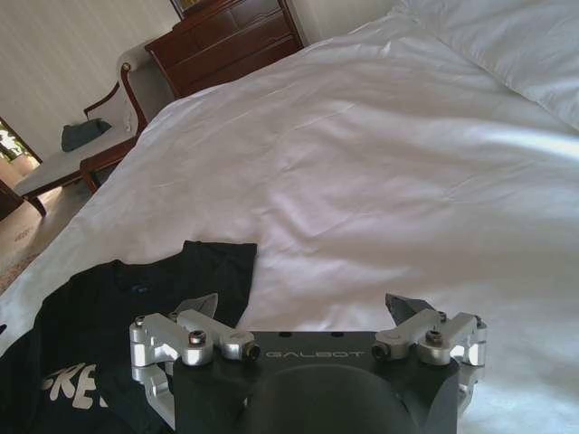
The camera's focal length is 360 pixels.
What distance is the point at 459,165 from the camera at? approx. 44.9cm
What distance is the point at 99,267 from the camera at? approx. 61.6cm
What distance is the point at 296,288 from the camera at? approx. 42.1cm
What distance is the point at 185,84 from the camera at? approx. 293.0cm
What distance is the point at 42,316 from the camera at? approx. 54.5cm
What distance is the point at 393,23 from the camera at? approx. 111.3cm
